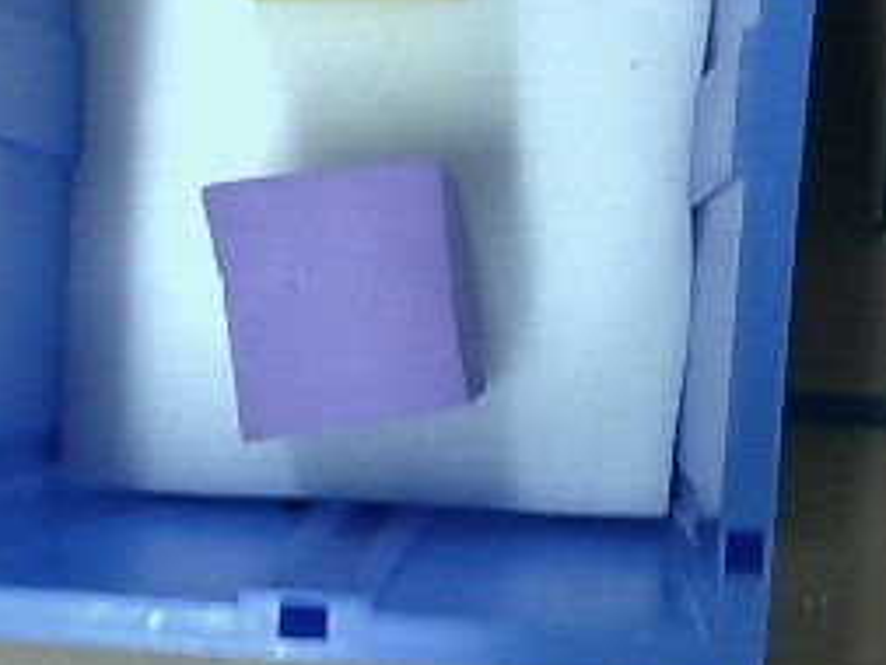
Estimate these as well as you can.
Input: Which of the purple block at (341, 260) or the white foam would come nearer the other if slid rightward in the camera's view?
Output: the purple block
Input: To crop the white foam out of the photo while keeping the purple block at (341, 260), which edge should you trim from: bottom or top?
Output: top
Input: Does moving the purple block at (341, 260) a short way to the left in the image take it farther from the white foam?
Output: yes
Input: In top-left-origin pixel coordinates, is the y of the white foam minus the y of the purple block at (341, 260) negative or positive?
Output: negative
